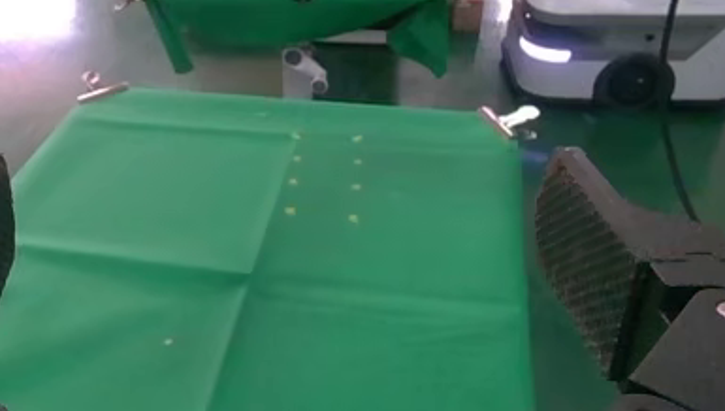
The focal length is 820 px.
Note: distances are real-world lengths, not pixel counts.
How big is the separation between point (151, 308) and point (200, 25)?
0.866m

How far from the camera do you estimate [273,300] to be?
808 millimetres

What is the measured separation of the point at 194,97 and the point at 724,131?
173.0 cm

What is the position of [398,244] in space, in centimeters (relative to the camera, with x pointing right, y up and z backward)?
(3.3, -4.0, -89.1)

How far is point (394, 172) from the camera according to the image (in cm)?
99.4

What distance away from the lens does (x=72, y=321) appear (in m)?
0.757

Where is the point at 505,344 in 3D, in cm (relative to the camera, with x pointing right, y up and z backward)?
(12.5, -12.4, -79.3)

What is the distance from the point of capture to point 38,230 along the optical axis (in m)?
0.852

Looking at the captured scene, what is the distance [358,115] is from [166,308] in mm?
421

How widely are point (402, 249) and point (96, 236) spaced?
1.064ft

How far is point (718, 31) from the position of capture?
2.305 meters

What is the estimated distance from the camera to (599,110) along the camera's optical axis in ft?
8.053

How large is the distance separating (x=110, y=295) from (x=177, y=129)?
30.8 cm

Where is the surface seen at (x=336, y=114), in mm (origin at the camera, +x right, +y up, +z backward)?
(-38, 122, -1095)

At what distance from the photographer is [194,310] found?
2.583ft

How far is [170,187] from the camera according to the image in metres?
0.935

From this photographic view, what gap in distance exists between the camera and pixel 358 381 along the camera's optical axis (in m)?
0.742

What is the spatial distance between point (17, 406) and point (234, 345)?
0.197 metres
